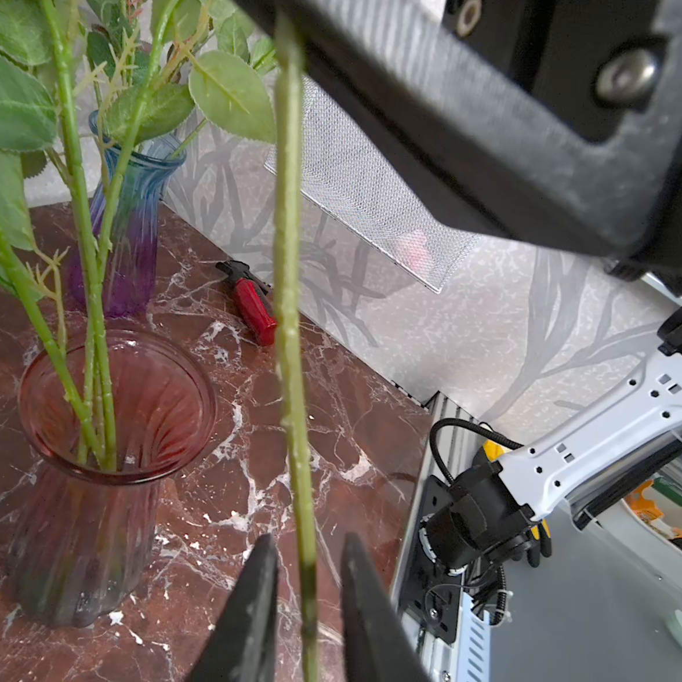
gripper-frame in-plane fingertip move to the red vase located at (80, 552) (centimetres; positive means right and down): -14.7, 14.6
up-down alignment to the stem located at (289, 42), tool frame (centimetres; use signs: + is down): -9.7
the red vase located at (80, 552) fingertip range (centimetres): 23.3
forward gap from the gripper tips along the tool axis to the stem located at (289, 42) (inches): 0.2
